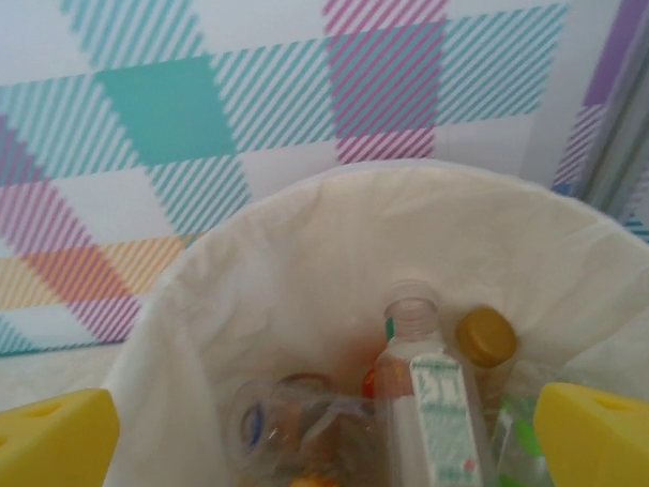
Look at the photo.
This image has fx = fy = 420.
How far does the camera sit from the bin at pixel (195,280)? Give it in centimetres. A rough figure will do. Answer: 23cm.
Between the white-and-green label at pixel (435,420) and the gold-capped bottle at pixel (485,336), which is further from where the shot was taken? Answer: The gold-capped bottle.
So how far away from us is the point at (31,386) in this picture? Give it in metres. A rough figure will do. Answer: 0.52m.
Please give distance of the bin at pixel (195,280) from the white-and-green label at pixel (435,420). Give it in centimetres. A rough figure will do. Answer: 16cm.
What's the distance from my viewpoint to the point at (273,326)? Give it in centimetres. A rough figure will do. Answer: 30cm.
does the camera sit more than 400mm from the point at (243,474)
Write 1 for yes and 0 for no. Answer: 0
